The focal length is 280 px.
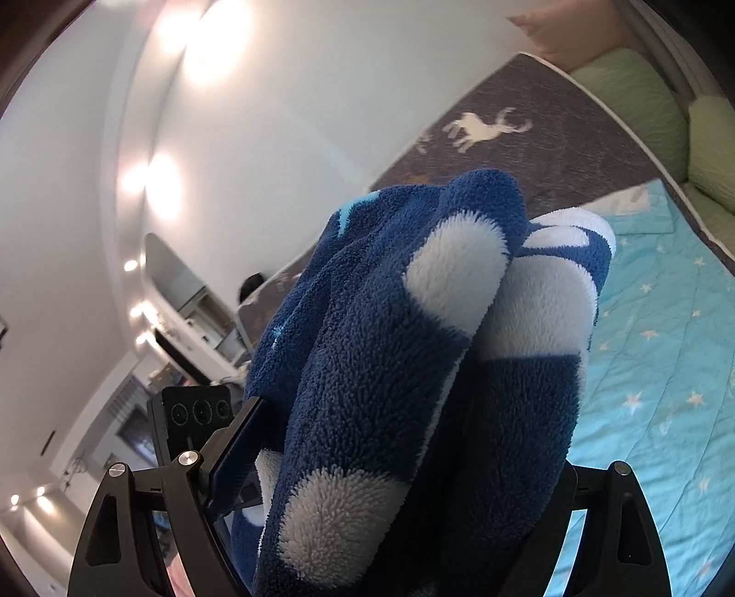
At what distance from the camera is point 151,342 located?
343.5 cm

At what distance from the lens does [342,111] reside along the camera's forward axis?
2.809ft

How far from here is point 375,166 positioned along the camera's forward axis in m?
0.965

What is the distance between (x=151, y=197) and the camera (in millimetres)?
1490

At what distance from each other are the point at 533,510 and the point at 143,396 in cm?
501.3

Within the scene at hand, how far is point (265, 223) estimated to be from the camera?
1.312 metres

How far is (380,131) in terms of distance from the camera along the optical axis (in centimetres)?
86.7

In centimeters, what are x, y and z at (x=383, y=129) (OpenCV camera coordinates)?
(4.6, -70.7, 85.8)

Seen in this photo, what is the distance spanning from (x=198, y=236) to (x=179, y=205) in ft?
0.883

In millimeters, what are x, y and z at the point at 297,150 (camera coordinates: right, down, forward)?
(-313, -736, 1016)

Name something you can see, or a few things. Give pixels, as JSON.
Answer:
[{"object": "garment", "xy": [414, 345]}, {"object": "turquoise starred bedspread", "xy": [666, 368]}]

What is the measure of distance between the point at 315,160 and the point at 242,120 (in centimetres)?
46.9

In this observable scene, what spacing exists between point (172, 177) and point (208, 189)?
1.325ft

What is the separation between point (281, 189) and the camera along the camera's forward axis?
1166 mm

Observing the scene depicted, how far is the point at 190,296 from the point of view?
122.81 inches

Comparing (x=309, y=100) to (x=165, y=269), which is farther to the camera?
(x=165, y=269)

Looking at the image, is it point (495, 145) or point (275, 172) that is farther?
point (275, 172)

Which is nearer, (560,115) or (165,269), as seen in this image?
(560,115)
